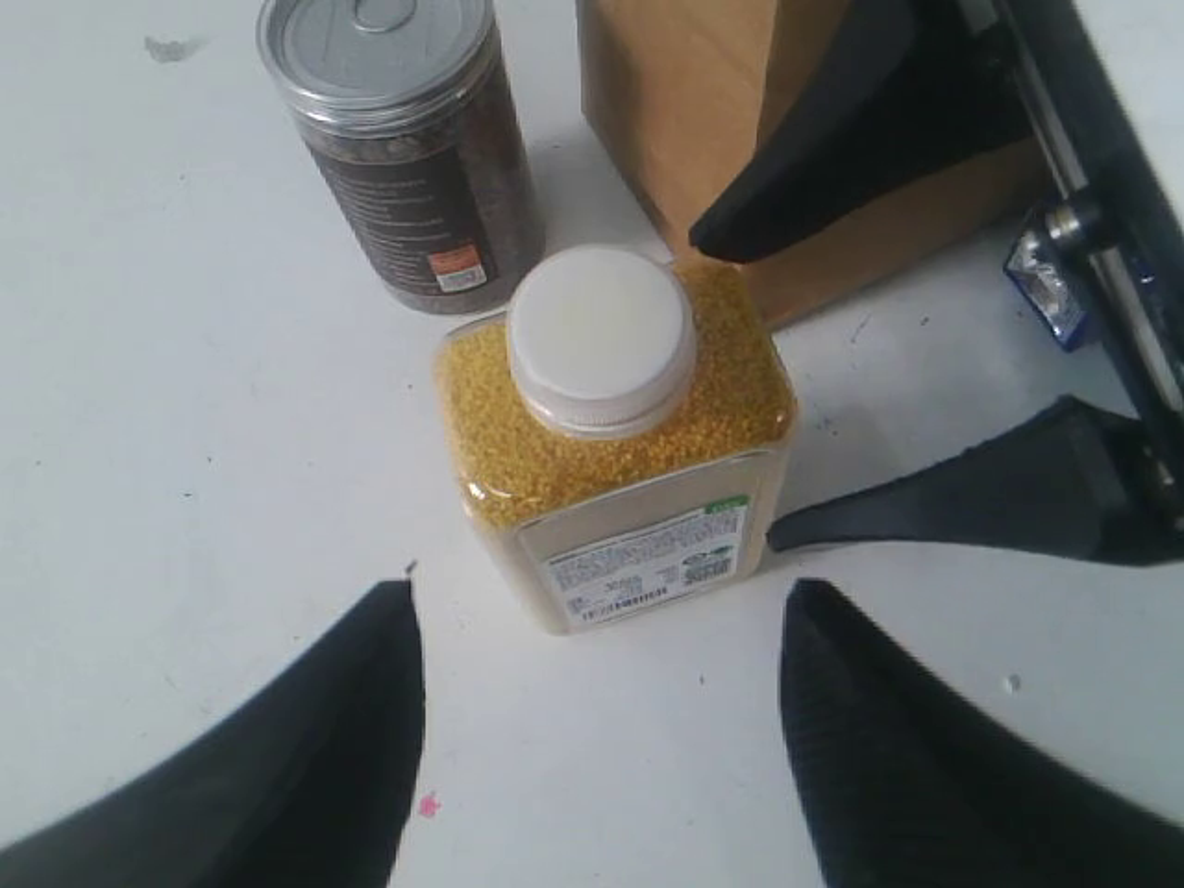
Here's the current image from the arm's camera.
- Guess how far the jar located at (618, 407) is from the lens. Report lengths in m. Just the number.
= 0.180
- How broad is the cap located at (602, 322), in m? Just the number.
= 0.038
